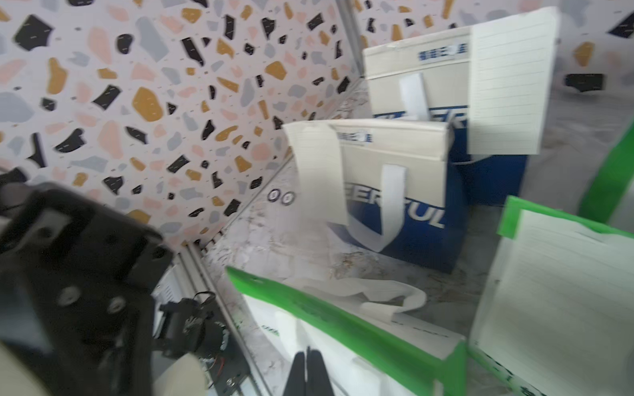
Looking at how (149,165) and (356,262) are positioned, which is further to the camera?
(149,165)

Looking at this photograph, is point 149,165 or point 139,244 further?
point 149,165

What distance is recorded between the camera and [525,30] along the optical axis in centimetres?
27.6

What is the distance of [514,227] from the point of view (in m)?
0.189

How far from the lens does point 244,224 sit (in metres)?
0.695

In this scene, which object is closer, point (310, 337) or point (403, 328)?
point (403, 328)

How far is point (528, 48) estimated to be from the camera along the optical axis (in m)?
0.280

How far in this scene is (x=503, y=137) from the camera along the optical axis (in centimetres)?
33.0

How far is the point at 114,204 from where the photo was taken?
61.3cm

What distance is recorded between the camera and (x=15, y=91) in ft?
1.505

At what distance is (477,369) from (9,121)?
836mm

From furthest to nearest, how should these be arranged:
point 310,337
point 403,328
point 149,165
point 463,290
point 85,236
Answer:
point 149,165 > point 463,290 > point 310,337 > point 403,328 > point 85,236

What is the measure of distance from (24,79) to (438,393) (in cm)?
72.1

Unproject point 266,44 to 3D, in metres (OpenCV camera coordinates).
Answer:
(-0.127, -0.357, 0.687)

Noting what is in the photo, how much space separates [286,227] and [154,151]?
13.81 inches

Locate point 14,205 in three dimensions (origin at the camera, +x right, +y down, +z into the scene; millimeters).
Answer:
(-186, 5, 159)

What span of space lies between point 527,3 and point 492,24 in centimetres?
30.6

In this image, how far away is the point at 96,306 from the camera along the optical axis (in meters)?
0.118

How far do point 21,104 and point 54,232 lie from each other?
55.7 centimetres

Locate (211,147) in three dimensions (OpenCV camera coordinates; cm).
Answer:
(-27.6, -12.0, 69.9)

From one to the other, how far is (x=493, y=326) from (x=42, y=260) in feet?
0.972

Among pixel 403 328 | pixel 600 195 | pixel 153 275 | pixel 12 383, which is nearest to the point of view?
pixel 12 383

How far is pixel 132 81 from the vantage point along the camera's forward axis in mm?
552
